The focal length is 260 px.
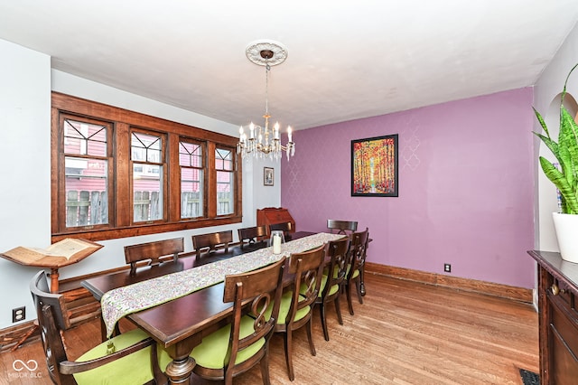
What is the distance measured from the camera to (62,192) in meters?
2.77

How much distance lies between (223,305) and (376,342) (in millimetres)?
1585

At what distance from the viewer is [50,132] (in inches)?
97.3

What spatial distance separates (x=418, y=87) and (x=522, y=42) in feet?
3.27

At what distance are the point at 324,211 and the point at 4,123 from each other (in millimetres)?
4176

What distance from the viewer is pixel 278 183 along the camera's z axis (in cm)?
555

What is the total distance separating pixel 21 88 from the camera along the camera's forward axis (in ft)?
7.48

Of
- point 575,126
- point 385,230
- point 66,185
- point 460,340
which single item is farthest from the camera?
point 385,230

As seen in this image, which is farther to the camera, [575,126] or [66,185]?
[66,185]

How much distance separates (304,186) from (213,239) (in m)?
2.69

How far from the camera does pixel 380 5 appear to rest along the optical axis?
175 cm

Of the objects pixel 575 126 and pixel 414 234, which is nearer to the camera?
pixel 575 126

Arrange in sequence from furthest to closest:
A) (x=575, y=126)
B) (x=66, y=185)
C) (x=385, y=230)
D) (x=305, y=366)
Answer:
(x=385, y=230) → (x=66, y=185) → (x=305, y=366) → (x=575, y=126)

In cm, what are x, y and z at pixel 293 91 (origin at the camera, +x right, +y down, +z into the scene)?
(6, -125, 320)

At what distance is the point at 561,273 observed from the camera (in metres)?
1.07

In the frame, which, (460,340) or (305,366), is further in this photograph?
(460,340)

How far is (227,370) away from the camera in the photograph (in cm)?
130

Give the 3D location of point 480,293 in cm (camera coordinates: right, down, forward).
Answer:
(251, 132, 337)

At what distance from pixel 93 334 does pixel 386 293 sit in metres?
3.27

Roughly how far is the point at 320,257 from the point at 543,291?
4.08ft

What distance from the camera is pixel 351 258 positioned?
2781 mm

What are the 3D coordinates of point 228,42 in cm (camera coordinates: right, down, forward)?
(-51, -126, 215)

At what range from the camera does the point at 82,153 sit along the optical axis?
9.82ft
